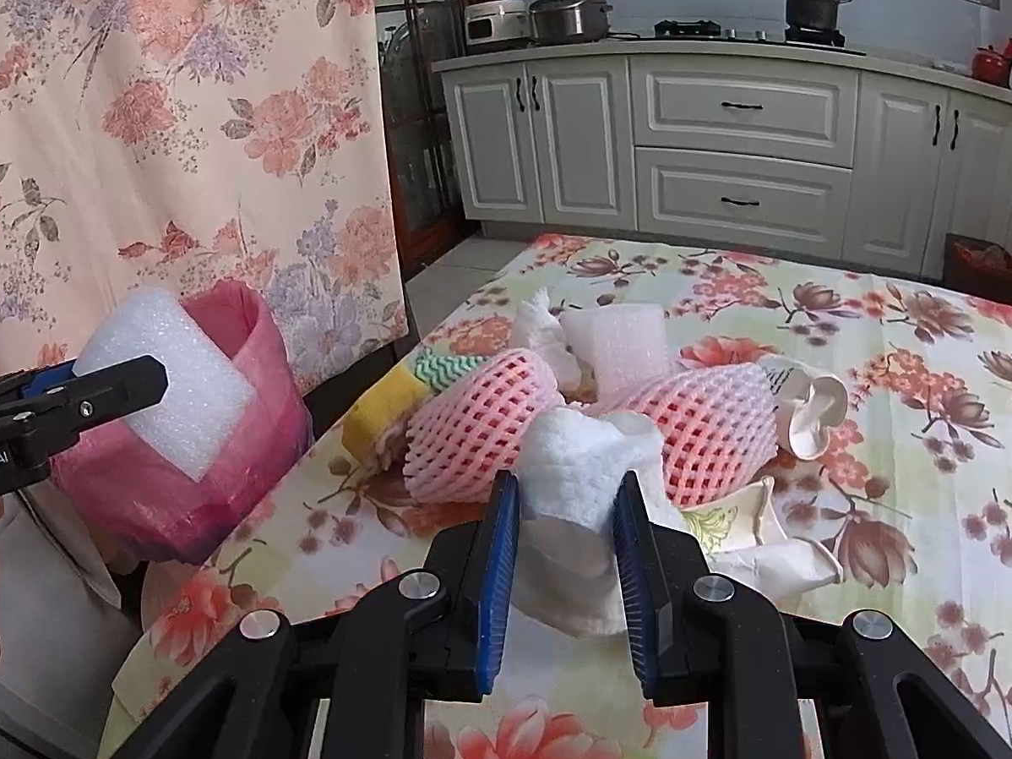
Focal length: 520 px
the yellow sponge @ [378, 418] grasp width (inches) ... 1.2
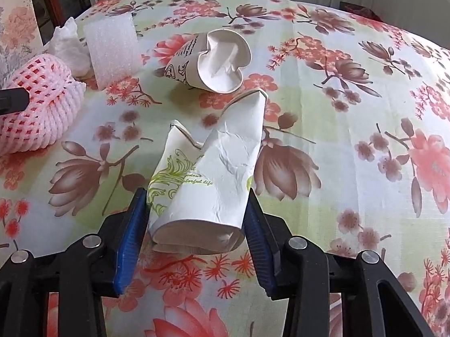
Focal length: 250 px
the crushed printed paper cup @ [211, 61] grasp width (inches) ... 2.0
